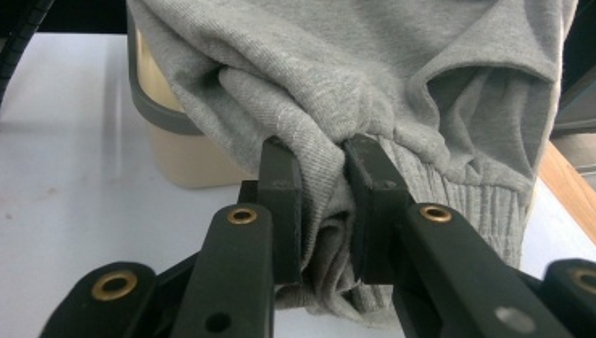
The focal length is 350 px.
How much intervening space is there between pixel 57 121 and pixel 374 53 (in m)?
0.26

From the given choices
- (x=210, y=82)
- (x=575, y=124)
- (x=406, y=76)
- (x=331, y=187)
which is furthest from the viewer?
(x=575, y=124)

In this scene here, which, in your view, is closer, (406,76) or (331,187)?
(331,187)

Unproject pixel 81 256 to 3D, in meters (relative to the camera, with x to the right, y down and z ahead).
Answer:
(-0.140, 0.057, 0.223)

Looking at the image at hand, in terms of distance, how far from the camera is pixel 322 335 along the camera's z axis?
0.23 meters

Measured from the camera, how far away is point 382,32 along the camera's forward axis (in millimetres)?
172

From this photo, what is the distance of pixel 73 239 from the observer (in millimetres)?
228

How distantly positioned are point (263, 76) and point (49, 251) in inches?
7.99

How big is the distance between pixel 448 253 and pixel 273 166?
0.05 metres

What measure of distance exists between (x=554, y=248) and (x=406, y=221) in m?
0.34

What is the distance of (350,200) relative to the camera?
3.72 inches

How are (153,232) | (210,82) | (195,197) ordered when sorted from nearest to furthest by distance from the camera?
(210,82), (153,232), (195,197)

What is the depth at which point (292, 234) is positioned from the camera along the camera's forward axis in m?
0.08

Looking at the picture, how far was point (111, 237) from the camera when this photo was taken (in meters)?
0.23

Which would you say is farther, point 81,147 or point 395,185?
point 81,147

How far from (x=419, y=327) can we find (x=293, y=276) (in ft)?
0.10

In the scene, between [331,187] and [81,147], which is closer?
[331,187]

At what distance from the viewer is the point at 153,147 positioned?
241 mm

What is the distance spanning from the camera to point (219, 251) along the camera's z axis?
6.2 centimetres

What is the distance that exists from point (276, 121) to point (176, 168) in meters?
0.17

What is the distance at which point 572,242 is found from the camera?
0.34 meters

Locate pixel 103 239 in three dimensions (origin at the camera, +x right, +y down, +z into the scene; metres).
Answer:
(-0.131, 0.047, 0.233)

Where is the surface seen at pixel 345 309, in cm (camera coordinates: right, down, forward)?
(1.4, 4.2, 10.6)
